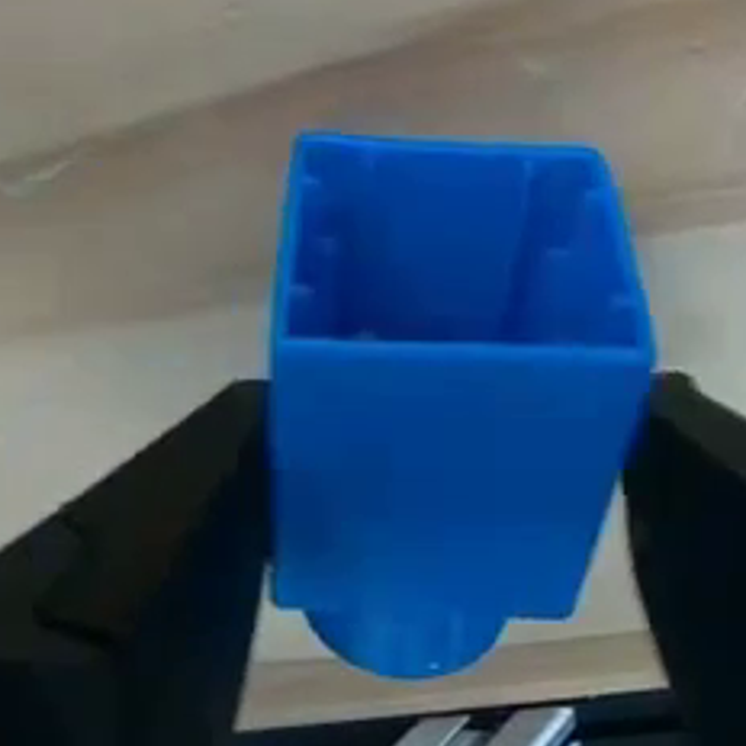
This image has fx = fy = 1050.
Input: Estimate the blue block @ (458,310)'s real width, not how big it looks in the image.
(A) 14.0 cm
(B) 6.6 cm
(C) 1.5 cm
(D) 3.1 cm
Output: D
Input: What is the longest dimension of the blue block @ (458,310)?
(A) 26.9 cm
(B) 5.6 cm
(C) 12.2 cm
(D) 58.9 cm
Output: B
